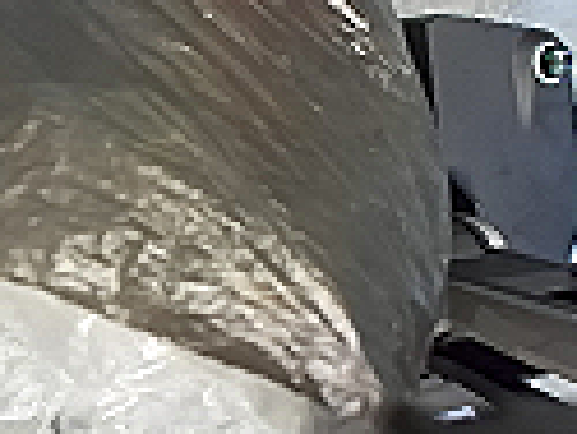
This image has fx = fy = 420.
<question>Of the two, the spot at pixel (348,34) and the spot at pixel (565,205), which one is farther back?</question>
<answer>spot at pixel (565,205)</answer>
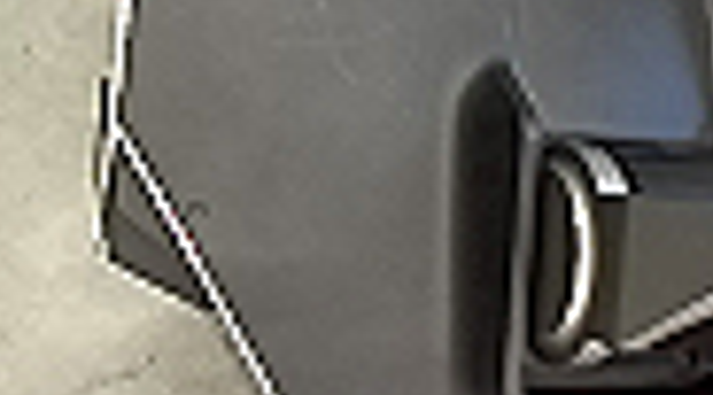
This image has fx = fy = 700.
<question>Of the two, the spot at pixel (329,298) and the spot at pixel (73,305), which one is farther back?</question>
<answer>spot at pixel (73,305)</answer>
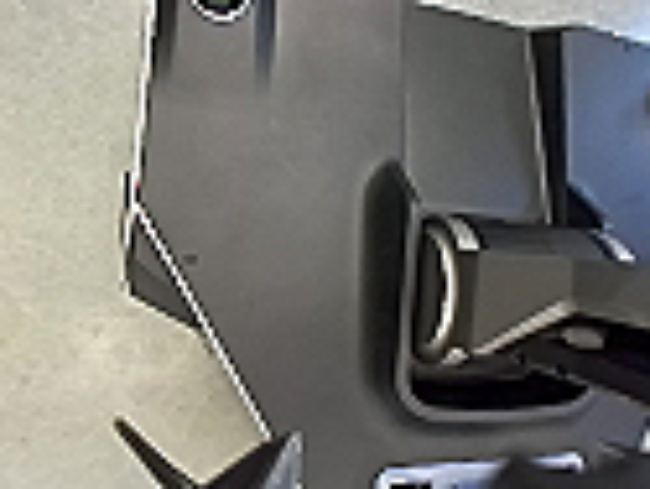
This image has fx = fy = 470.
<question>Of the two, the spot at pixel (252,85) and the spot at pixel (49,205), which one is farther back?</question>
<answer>spot at pixel (49,205)</answer>
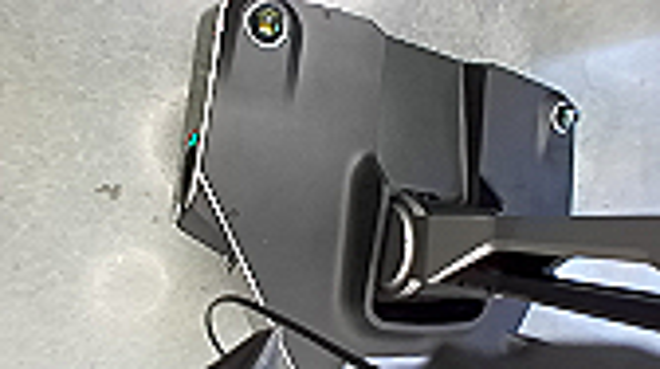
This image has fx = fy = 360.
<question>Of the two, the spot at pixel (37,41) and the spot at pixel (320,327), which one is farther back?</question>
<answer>spot at pixel (37,41)</answer>
